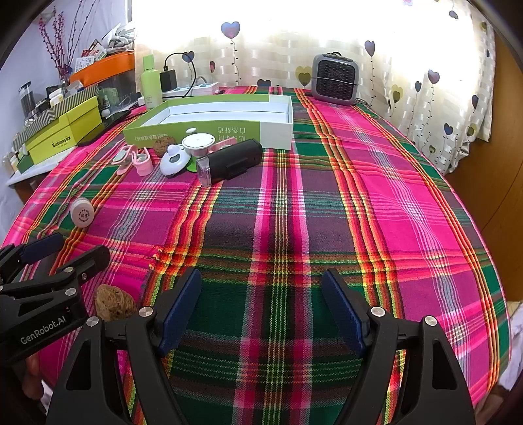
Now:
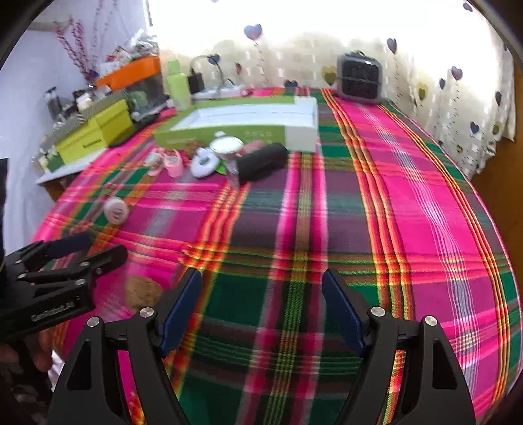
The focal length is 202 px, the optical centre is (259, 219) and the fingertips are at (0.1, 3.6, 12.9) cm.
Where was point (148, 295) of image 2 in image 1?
[118, 307]
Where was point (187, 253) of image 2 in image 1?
[158, 258]
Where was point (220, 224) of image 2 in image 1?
[192, 225]
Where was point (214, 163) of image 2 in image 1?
[185, 160]
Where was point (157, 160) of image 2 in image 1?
[126, 158]
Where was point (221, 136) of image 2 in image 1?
[193, 133]
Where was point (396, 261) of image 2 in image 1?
[380, 260]
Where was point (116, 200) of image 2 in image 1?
[82, 201]
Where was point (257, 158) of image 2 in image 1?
[230, 155]
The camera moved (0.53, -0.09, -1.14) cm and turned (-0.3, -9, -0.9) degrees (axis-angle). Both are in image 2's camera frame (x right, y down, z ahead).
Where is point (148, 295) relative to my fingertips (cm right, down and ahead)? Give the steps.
Match in image 1: (118, 307)
Lens distortion: too large to triangulate
Depth by eye ≈ 10.7 cm
Right of the camera ≈ -7.1 cm
Down from the camera ≈ 4.8 cm
Offset = (right, down, depth) - fingertips = (-7.1, 4.8, 10.7) - (0.1, 3.6, 12.9) = (-7.2, 1.2, -2.2) cm
Between the fingers? no
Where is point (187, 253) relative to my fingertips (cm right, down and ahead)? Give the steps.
Match in image 1: (158, 258)
Lens distortion: too large to triangulate
Depth by eye ≈ 15.2 cm
Right of the camera ≈ -5.8 cm
Down from the camera ≈ 2.8 cm
Offset = (right, down, depth) - fingertips = (-5.8, 2.8, 15.2) - (0.1, 3.6, 12.9) = (-5.9, -0.8, 2.3) cm
Between the fingers? no
